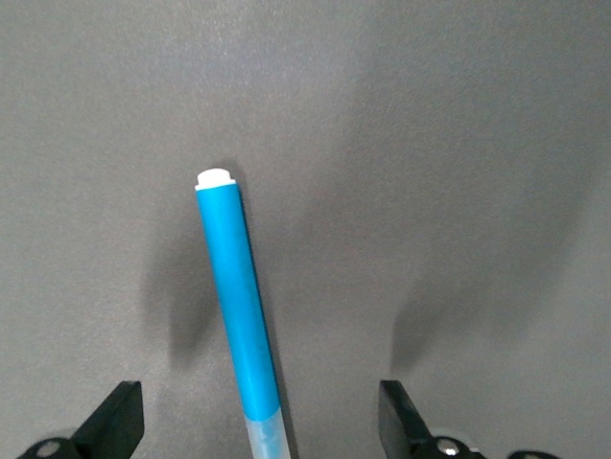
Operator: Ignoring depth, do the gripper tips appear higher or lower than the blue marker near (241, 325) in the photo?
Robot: lower
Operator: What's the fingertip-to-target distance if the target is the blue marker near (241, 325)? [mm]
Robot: 34
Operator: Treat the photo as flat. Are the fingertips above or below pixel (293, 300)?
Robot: below
